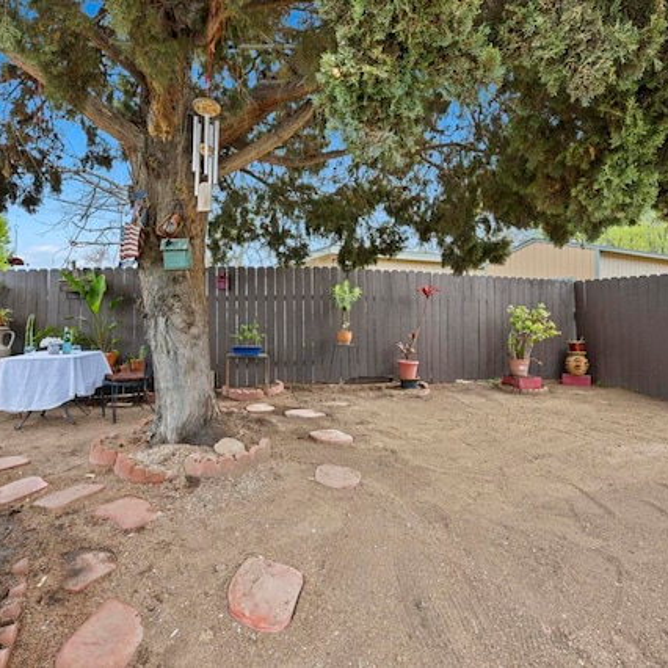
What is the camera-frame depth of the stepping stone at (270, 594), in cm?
159.2
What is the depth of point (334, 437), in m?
3.422
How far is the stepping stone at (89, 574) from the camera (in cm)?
177.2
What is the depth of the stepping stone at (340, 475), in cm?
259.2
